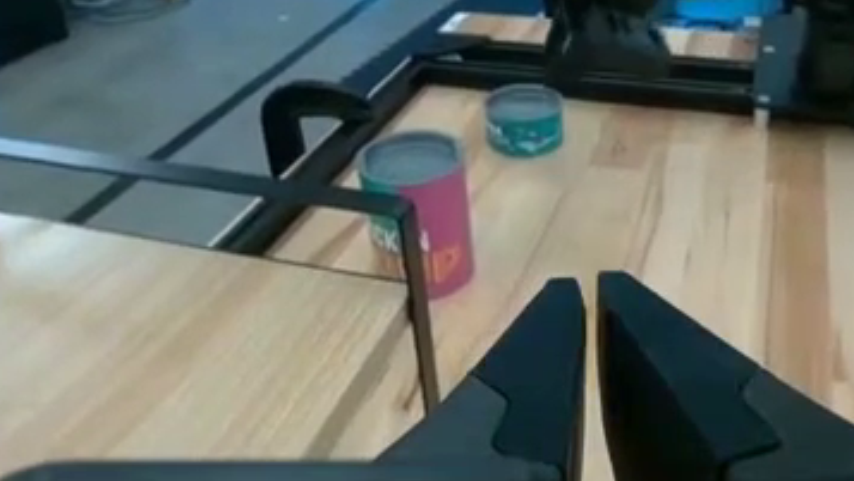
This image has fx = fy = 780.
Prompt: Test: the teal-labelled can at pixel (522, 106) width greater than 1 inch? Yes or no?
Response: yes

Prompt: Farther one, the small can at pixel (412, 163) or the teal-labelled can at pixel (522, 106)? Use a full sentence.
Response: Of the small can at pixel (412, 163) and the teal-labelled can at pixel (522, 106), the one farther from the camera is the teal-labelled can.

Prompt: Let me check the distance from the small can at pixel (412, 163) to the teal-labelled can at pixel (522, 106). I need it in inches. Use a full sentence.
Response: The teal-labelled can at pixel (522, 106) lies at a distance from the small can at pixel (412, 163) of about 7.4 inches.

